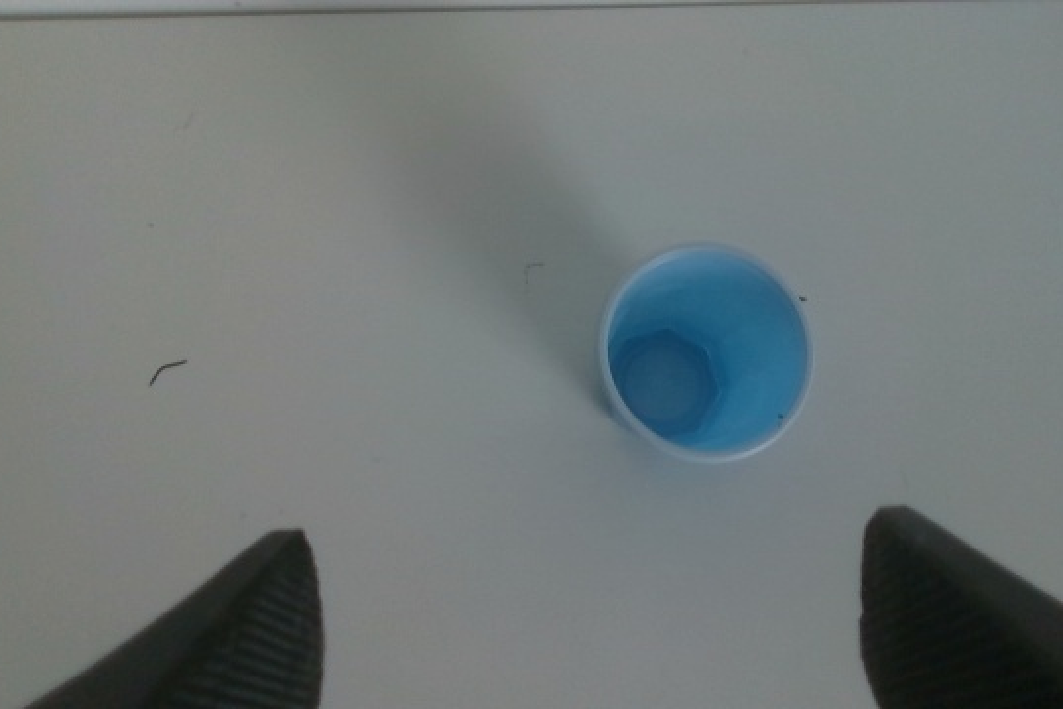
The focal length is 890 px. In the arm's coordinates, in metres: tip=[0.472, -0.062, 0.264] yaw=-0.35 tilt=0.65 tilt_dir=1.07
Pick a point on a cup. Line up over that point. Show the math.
Cup: pixel (707, 357)
Spot straight below the gripper: (527, 586)
Gap right in the picture: about 0.075 m
Gap up in the picture: about 0.087 m
Picture right, in the arm's axes = (cos(yaw), sin(yaw)) = (cos(-0.35), sin(-0.35)) = (0.939, -0.343)
Picture up, in the arm's axes = (-sin(yaw), cos(yaw)) = (0.343, 0.939)
Move = gap right * picture right + gap up * picture up = 0.075 * (0.939, -0.343) + 0.087 * (0.343, 0.939) = (0.100, 0.056) m
Goal = tip + move = (0.472, -0.062) + (0.100, 0.056) = (0.572, -0.006) m
Length of the move = sqrt(0.100^2 + 0.056^2) = 0.115 m
Lined up to begin with (within 0.02 m)? 0.115 >= 0.02, so no
